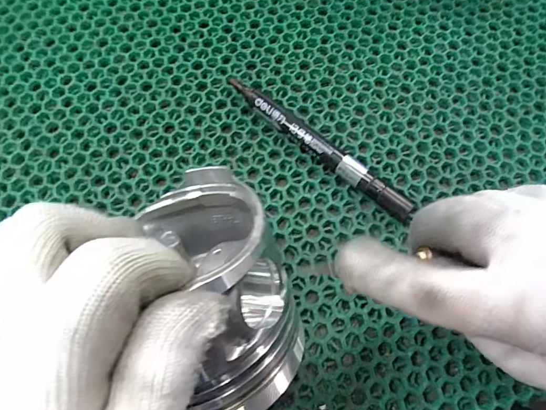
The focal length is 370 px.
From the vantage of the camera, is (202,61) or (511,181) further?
(202,61)

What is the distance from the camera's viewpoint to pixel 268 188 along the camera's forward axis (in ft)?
0.86

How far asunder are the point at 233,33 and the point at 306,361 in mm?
260

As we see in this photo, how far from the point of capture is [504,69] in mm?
279

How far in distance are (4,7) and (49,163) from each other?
159 mm

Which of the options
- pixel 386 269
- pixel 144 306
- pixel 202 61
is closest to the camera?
pixel 144 306

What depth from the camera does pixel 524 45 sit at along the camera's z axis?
0.937 feet

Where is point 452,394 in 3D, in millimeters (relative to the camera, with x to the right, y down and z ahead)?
(108, 113, 207)

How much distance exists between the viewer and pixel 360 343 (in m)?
0.22

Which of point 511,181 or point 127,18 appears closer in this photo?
point 511,181

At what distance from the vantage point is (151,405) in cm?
11.1

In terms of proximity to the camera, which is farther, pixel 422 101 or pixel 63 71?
pixel 63 71

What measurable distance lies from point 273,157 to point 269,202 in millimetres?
37

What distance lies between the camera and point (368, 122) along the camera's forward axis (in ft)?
0.89

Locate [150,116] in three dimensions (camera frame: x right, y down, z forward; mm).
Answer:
(-90, -66, 288)

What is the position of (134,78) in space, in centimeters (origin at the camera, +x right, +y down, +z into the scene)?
(-10.7, -9.9, 30.2)

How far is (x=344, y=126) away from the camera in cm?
27.3

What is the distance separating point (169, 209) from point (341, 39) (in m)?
0.20

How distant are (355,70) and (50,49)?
0.804ft

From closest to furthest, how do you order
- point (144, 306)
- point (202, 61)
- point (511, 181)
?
point (144, 306) → point (511, 181) → point (202, 61)

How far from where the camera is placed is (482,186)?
0.25m

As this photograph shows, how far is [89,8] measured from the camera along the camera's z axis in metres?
0.33

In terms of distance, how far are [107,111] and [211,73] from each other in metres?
0.08
